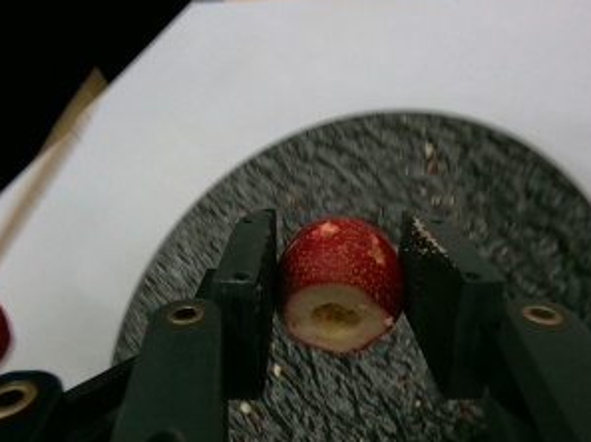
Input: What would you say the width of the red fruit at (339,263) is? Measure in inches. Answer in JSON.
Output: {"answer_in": 1.0}
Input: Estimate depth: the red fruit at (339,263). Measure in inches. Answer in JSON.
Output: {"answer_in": 3.5}
